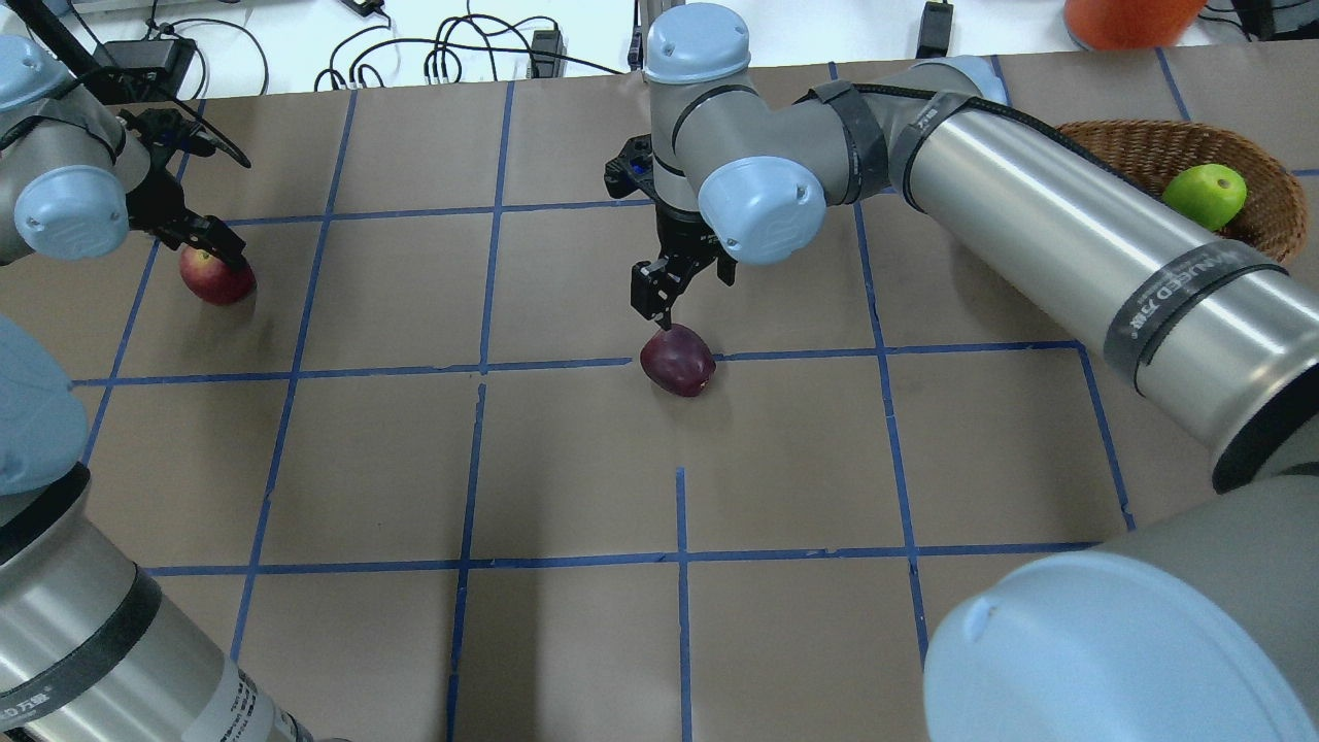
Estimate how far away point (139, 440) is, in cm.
88.0
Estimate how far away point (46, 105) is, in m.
0.62
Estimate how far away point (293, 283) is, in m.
0.96
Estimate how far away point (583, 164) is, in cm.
102.1
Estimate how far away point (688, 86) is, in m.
0.51
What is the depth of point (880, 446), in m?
0.83
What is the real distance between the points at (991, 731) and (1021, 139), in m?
0.33
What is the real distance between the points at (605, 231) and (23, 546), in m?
0.72
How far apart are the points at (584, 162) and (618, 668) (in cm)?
66.9
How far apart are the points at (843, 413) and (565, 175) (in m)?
0.50
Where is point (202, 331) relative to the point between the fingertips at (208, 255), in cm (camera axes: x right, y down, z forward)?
-3.2, 9.4, 3.7
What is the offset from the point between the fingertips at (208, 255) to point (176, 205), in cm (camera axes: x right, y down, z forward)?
3.9, -3.5, -11.7
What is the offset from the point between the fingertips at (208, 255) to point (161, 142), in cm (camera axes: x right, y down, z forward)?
3.9, -9.7, -14.2
